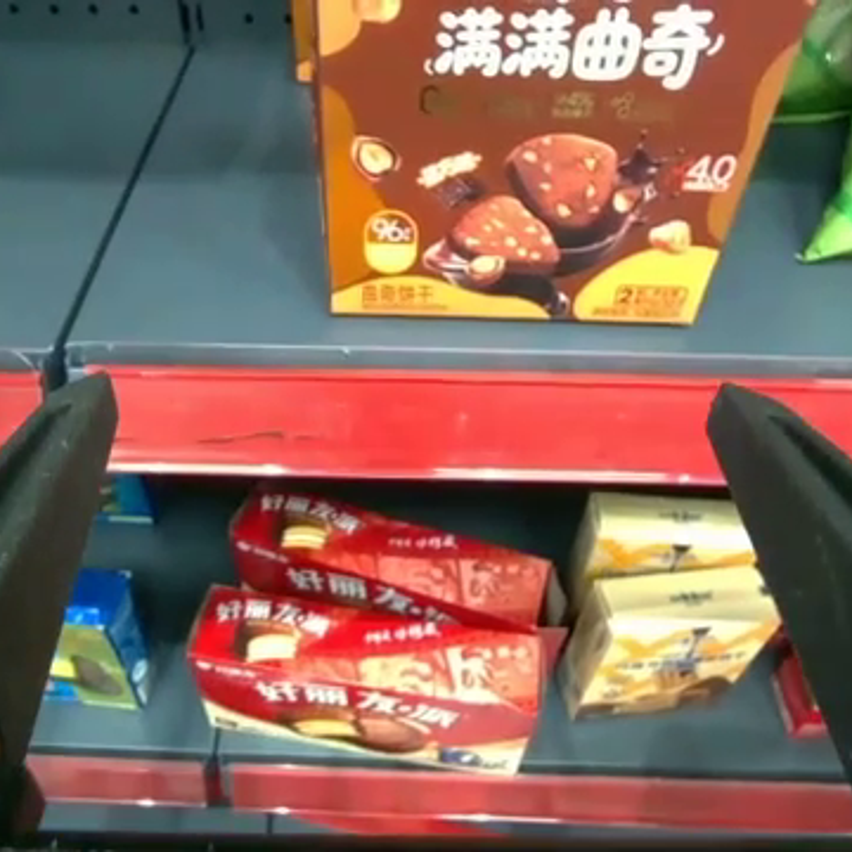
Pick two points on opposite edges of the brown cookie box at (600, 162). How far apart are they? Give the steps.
Real span ≈ 14.2 cm
Edge pixels: (323, 162), (753, 162)
Apparent span = 753 - 323 = 430 px
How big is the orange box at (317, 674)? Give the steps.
Real span ≈ 24.7 cm
Edge pixels: (191, 656), (537, 707)
Apparent span = sqrt((537 - 191)^2 + (707 - 656)^2) = 350 px
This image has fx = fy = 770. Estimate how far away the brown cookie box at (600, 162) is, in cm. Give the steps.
Depth = focal length * real span / apparent span = 770 * 14.2 / 430 = 25.4 cm
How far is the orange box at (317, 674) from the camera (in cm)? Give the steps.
Depth = focal length * real span / apparent span = 770 * 24.7 / 350 = 54.3 cm
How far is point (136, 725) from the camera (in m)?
0.639
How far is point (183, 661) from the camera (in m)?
0.670
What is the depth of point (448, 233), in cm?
27.6
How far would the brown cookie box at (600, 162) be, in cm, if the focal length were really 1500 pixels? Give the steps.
Depth = focal length * real span / apparent span = 1500 * 14.2 / 430 = 49.5 cm
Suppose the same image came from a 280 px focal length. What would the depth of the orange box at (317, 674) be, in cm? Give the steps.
Depth = focal length * real span / apparent span = 280 * 24.7 / 350 = 19.8 cm
